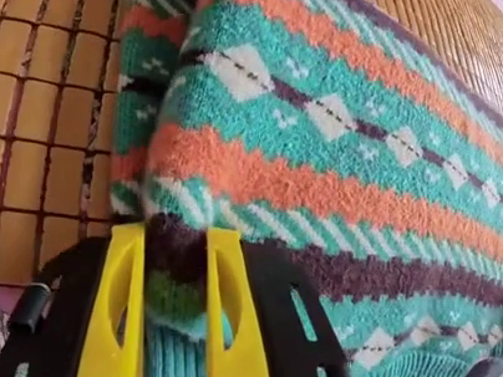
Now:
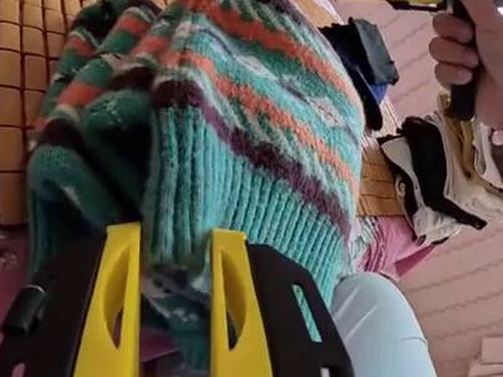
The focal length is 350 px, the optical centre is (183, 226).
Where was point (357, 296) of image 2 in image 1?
out of view
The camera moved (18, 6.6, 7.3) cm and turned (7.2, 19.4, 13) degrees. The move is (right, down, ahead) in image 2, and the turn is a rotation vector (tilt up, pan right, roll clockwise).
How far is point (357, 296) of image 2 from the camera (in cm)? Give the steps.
Same point in image 1: out of view, so can't triangulate
Depth: about 43.3 cm
